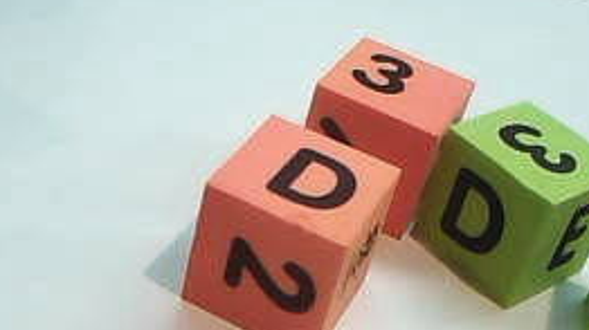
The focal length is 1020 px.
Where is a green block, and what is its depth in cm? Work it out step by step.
Position in the image: (520, 194)
Endpoints: (464, 274), (563, 125)
Apparent size = √((563 - 464)² + (274 - 125)²) = 179 px
Physical size ≈ 6.9 cm
Depth = focal length × physical size / apparent size = 1020 × 6.9 / 179 = 39.3 cm
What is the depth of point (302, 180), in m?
0.33
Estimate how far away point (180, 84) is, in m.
0.46
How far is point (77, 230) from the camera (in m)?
0.36
